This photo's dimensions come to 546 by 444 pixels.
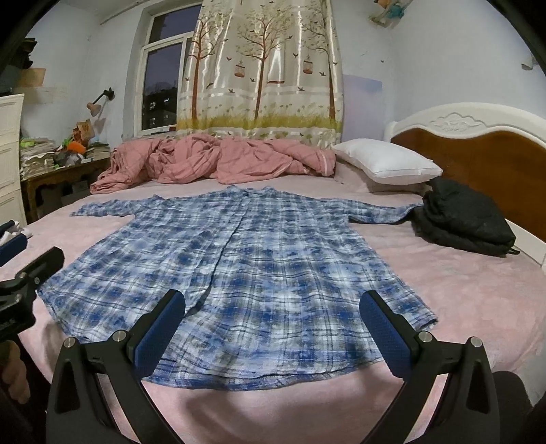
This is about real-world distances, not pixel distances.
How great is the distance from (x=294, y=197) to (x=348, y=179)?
0.509 metres

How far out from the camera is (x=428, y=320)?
160 mm

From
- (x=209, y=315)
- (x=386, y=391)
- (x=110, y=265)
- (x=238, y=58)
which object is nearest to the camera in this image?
(x=386, y=391)

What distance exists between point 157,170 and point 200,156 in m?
0.313

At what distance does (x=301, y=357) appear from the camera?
6.19 inches

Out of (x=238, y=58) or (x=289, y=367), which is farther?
(x=238, y=58)

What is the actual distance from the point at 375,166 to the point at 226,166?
0.800 meters

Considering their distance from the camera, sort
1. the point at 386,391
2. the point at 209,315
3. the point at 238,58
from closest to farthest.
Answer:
the point at 386,391 < the point at 209,315 < the point at 238,58

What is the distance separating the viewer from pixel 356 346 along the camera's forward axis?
0.162 metres

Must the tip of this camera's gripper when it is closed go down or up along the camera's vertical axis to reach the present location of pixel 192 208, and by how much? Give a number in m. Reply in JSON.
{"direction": "up", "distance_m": 0.111}

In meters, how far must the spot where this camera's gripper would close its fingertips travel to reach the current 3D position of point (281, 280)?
0.150

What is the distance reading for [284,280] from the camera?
10.95 inches

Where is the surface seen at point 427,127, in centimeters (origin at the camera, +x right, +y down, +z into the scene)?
(89.5, -59.2, 85.1)

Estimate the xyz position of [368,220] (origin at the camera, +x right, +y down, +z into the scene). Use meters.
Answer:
(0.260, -0.029, 0.528)

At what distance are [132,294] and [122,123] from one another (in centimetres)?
193.7

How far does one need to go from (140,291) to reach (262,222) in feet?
1.097

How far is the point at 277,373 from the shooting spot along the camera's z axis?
0.142 metres

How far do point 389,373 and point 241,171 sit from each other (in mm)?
1145

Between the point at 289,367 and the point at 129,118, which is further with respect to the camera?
the point at 129,118

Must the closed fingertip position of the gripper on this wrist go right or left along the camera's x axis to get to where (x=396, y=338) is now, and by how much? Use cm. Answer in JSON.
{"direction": "right", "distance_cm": 4.9}

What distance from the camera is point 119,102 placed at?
1291 mm

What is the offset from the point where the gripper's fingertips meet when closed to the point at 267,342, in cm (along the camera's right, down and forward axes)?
(-0.5, 6.8, 4.9)

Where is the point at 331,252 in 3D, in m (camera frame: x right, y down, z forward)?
(0.102, 0.037, 0.351)

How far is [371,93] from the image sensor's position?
1.246 meters

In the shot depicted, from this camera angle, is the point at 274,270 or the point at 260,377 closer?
the point at 260,377

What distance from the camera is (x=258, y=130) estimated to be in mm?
1369

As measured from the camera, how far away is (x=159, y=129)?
1491 mm
